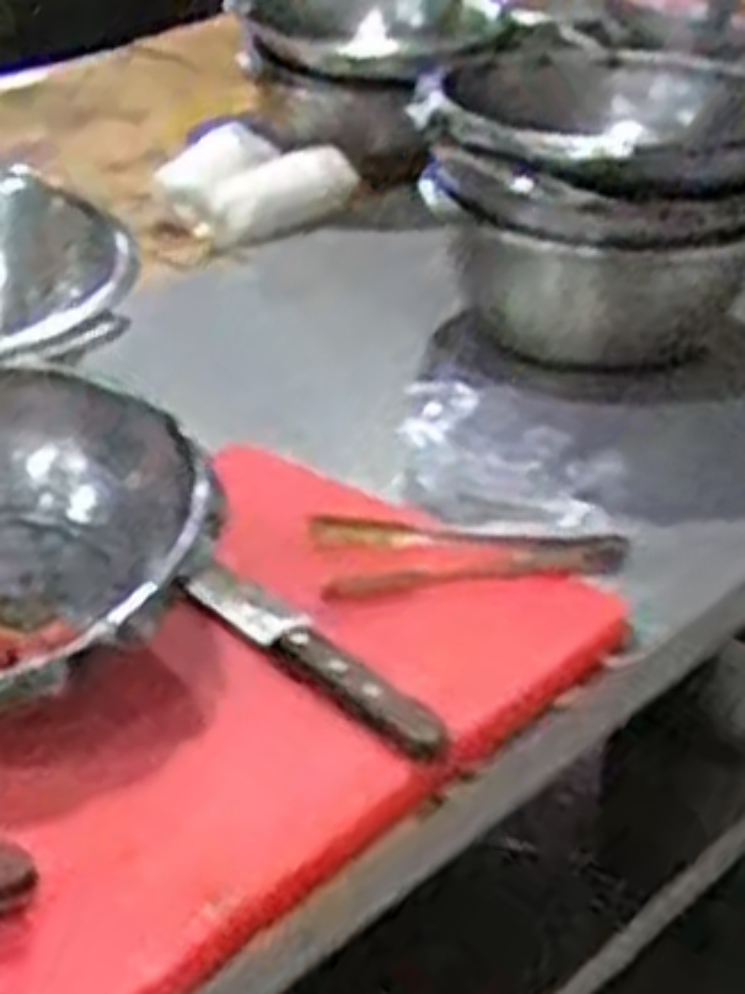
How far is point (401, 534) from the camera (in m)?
1.000
